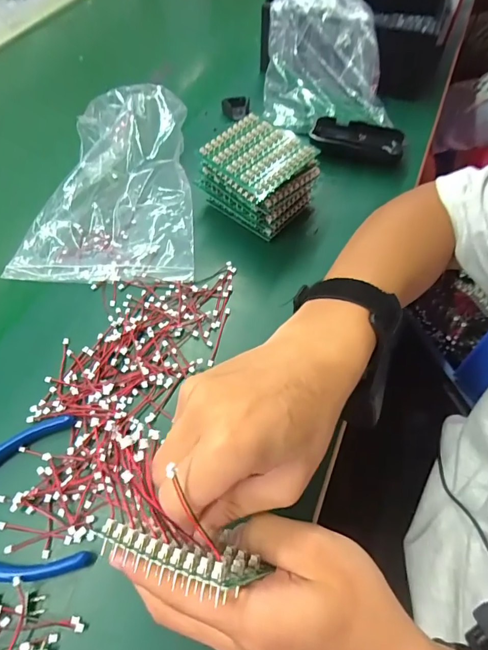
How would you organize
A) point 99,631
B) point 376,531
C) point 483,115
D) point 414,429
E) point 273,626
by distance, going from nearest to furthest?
point 273,626 → point 99,631 → point 376,531 → point 414,429 → point 483,115

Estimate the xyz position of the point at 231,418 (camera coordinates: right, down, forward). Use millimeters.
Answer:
(-6, 40, 177)

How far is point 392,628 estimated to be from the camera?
0.196 metres

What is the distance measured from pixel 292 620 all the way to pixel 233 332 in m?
0.222

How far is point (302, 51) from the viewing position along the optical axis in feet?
1.665

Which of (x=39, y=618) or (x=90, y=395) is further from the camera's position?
(x=90, y=395)

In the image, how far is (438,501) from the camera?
40.4 cm

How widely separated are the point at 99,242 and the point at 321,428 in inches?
12.14

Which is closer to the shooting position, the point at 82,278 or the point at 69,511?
the point at 69,511

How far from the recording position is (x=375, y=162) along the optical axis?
1.524ft

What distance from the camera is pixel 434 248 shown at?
303mm

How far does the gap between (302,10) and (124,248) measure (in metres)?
0.400

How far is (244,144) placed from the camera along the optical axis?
377 mm

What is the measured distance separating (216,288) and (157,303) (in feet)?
0.185

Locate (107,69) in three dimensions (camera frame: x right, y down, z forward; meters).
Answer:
(-0.366, -0.687, 1.054)

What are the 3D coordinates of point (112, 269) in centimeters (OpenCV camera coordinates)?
(-12.6, -5.3, 38.6)

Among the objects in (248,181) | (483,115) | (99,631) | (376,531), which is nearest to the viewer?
(99,631)

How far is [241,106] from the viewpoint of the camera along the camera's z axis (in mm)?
528

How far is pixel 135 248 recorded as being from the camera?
406 millimetres

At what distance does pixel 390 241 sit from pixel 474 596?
0.996 feet

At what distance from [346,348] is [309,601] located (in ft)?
0.397

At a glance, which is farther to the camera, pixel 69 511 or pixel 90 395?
pixel 90 395

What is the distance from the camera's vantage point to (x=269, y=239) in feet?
1.340
